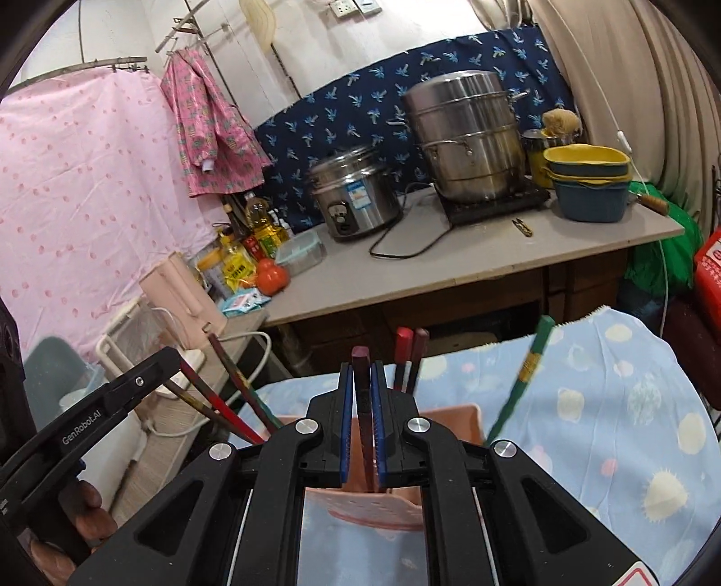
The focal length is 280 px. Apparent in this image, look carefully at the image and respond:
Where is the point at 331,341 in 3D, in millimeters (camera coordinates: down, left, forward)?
(116, 93, 834)

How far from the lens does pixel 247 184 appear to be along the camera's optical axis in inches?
38.37

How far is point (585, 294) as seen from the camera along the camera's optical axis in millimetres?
572

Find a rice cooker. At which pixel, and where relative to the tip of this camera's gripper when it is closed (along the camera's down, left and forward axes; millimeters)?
(355, 198), offset (-330, 20, 617)

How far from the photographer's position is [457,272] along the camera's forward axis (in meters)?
0.510

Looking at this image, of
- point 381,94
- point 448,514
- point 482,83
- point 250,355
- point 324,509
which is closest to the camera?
point 448,514

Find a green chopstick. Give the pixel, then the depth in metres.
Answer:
(527,369), 0.136 metres

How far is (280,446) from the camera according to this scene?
65mm

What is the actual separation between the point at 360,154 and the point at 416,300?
1.455ft

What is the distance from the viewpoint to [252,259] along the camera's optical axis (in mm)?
883

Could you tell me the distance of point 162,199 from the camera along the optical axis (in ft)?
2.572

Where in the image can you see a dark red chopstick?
(360, 355)

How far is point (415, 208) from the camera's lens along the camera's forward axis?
34.73 inches

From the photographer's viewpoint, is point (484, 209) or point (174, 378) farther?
point (484, 209)

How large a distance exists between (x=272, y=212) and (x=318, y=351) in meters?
0.522

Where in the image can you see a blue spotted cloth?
[608, 405]

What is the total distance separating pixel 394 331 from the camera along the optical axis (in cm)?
75.0

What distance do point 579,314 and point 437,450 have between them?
81.3 centimetres

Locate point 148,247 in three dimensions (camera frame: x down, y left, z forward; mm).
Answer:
(-185, 707, 712)

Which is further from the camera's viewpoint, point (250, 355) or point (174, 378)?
point (250, 355)

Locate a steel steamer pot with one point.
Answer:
(468,135)

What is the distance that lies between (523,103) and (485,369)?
2.863ft
